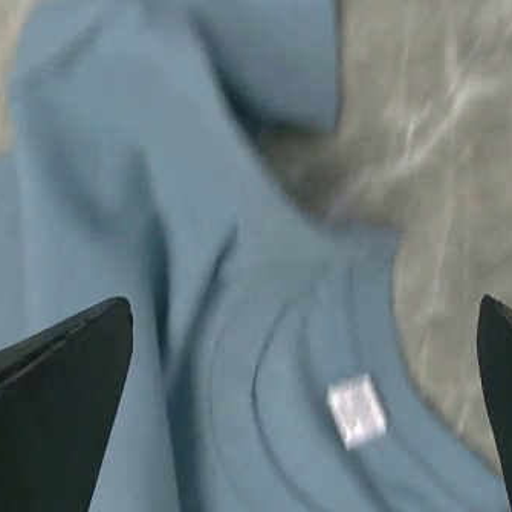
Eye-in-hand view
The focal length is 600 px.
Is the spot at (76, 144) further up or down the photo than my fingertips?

up

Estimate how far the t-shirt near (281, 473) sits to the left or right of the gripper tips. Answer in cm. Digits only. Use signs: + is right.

-1.4

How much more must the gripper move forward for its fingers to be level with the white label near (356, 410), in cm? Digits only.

3.8

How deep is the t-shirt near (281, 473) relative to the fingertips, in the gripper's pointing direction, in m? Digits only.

0.016

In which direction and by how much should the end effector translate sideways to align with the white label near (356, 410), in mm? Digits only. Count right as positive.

21

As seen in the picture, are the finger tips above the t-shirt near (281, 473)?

yes

